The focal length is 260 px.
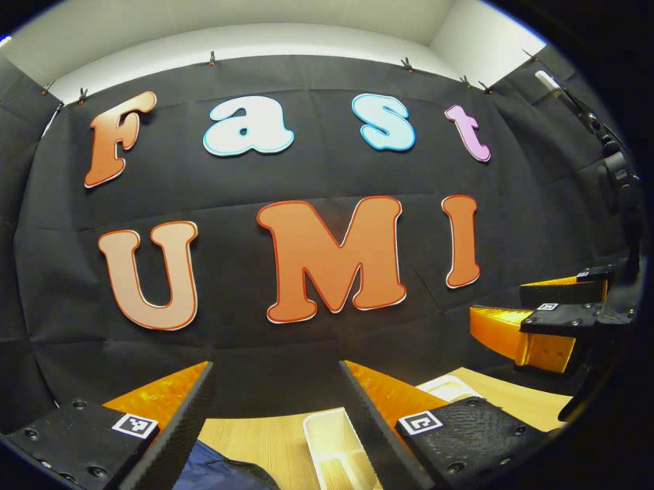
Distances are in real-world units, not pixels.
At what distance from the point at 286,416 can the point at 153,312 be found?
1.794 feet

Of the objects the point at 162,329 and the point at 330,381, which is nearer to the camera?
the point at 162,329

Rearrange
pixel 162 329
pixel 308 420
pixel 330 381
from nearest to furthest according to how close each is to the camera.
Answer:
pixel 308 420 < pixel 162 329 < pixel 330 381

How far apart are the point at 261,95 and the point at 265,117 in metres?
0.10

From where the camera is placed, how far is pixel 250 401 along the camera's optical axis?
0.58 metres

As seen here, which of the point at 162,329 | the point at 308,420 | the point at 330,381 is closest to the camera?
the point at 308,420

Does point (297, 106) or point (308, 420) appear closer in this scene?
point (308, 420)

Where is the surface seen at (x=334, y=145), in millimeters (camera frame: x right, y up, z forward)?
(33, 302, 632)

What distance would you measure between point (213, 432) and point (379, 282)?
0.70 meters

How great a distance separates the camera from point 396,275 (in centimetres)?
63.9

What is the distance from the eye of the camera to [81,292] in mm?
455

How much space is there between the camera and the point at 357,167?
639mm

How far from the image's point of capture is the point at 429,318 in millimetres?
674

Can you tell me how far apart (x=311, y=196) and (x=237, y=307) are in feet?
1.18

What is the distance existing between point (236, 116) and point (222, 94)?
12.0 cm

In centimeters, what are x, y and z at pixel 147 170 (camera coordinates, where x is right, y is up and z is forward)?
(-47.7, 24.3, 52.8)

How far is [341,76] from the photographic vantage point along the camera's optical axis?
25.53 inches

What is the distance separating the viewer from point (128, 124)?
0.51 meters

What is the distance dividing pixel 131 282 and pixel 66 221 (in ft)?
1.14

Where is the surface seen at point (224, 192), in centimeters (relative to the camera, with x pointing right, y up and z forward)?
(-24.5, 14.7, 56.0)

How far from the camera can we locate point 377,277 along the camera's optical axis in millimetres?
624

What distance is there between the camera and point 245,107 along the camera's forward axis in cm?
58.3
